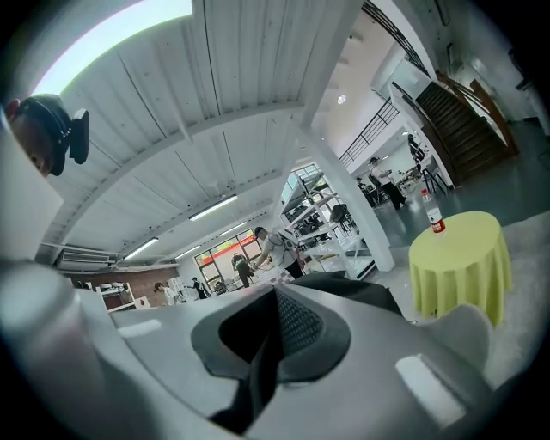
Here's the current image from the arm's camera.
Please tell me the depth of pixel (218, 182) as seen from the camera. Answer in metres. Reply in plain English. The depth is 2.54 m.
pixel (241, 181) or pixel (329, 117) nearer to camera
Reply in plain English. The nearer one is pixel (241, 181).
Pixel (201, 253) or pixel (198, 149): which one is farther away from the camera? Reply in plain English. That would be pixel (201, 253).
Tell me the distance from the viewpoint to pixel (383, 136). Answer in metres. Reply in plain English. I'd say 4.24 m.
What's the distance to pixel (225, 253) from the camera position, in metres? Reply in plain English. Looks like 5.25 m.
